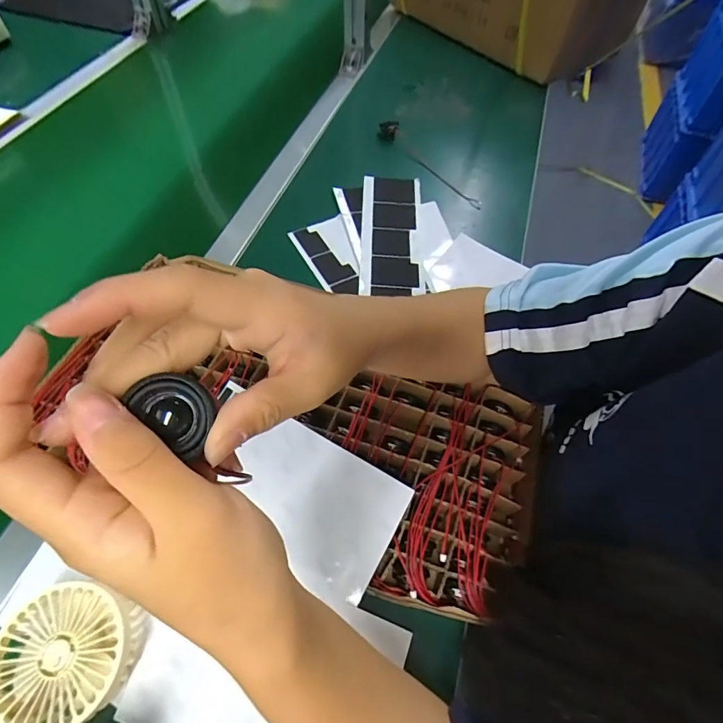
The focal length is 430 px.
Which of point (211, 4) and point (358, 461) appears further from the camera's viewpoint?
point (211, 4)

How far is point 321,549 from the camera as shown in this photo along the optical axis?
1.059 ft

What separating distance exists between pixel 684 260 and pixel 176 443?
0.276 metres

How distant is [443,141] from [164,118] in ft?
2.293

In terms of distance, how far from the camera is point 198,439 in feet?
0.487

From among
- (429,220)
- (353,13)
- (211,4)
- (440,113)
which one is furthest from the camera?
(211,4)

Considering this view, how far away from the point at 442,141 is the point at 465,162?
56 millimetres

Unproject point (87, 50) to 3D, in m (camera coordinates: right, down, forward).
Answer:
(-0.556, -0.631, 0.868)

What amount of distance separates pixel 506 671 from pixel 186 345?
0.255 metres

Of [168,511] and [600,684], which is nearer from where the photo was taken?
[168,511]

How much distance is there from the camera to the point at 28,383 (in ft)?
0.425

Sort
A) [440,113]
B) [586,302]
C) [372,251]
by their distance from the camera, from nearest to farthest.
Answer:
[586,302]
[372,251]
[440,113]

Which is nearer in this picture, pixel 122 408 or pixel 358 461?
pixel 122 408

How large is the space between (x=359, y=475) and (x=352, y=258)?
302 millimetres

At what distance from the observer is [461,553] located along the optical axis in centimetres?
34.4

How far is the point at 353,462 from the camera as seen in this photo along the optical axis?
346 millimetres

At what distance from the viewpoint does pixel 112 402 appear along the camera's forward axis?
13.7cm

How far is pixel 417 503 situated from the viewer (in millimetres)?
347

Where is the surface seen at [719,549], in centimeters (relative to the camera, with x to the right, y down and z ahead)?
(17.0, 8.9, 20.3)

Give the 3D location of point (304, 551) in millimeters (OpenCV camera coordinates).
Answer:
(-42, 143, 321)

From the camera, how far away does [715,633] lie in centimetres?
18.1

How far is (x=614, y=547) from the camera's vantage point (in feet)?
0.787

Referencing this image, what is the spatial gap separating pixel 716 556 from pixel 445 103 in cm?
84.4
